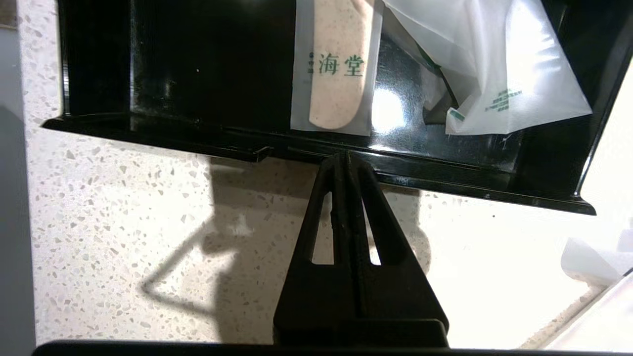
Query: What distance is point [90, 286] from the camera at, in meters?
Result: 0.20 meters
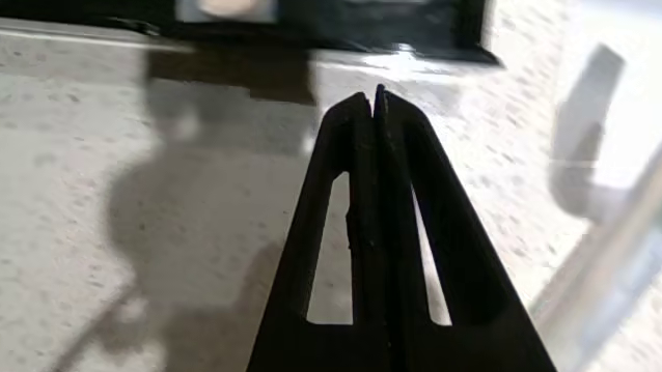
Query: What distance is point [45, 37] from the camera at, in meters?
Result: 0.28 meters
